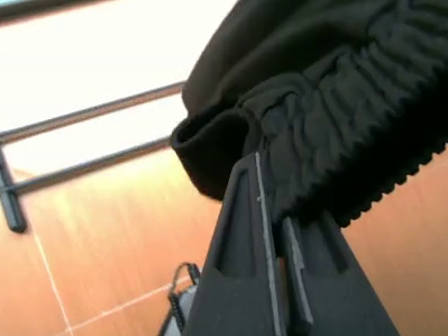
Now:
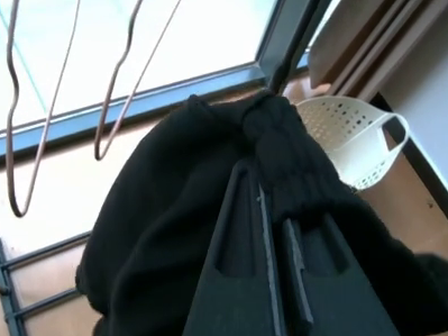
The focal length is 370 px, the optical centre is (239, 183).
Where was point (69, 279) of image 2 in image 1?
[66, 157]
